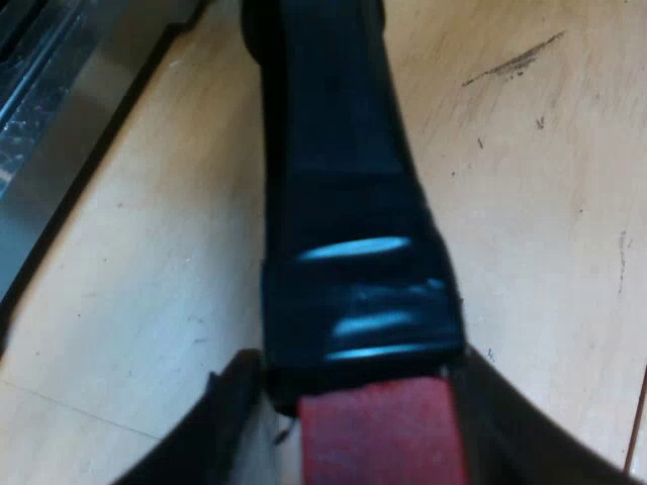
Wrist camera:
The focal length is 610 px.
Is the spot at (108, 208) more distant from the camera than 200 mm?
yep
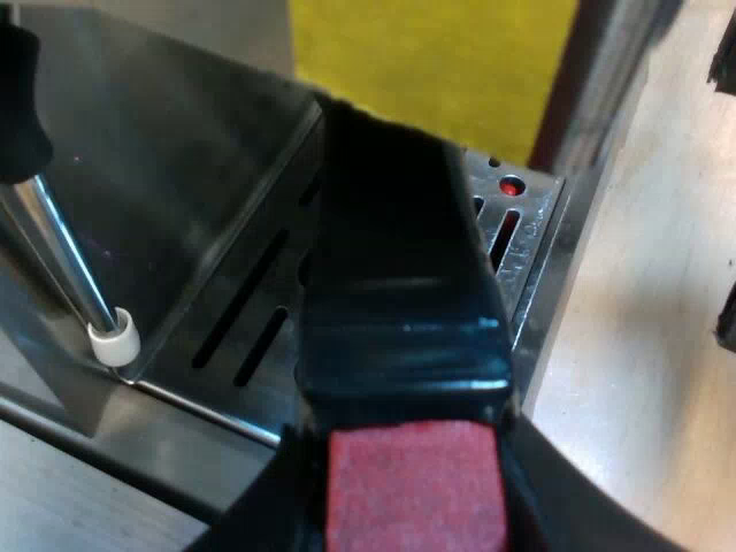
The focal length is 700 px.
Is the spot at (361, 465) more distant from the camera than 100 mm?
nope
